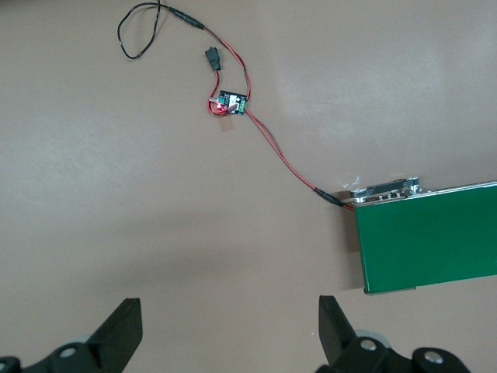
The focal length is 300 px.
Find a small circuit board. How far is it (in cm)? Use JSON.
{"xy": [231, 100], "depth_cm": 52.9}
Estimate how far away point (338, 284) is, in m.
0.571
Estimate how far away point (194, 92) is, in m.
0.542
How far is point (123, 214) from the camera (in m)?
0.576
